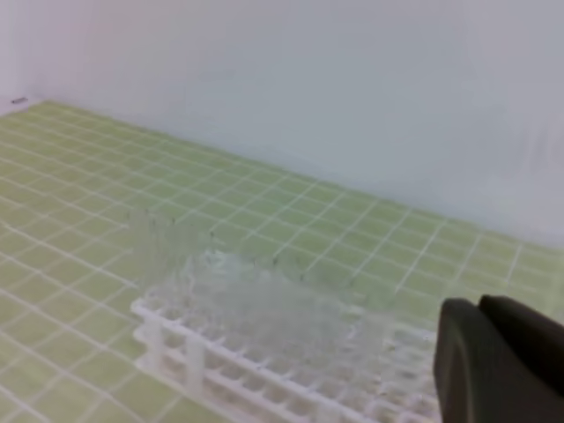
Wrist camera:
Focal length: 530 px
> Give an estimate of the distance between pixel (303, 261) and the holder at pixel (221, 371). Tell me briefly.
Just about 22.8 centimeters.
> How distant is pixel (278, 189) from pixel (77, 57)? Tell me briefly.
Around 48.0 centimeters, point to point.
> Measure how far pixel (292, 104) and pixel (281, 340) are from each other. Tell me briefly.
Approximately 45.5 centimeters.
